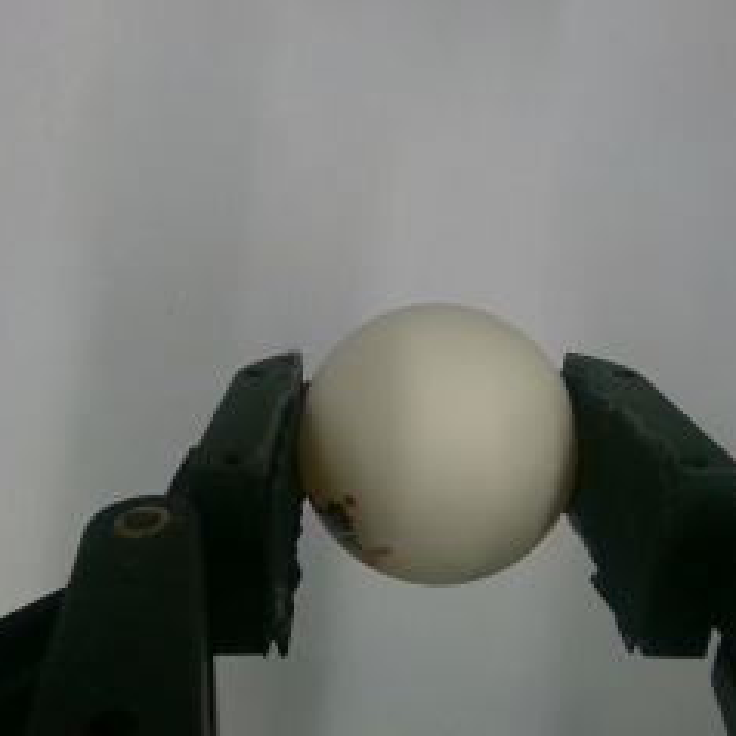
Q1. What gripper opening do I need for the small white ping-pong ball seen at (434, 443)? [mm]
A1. 34 mm

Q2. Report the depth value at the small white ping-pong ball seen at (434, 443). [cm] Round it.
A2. 7 cm

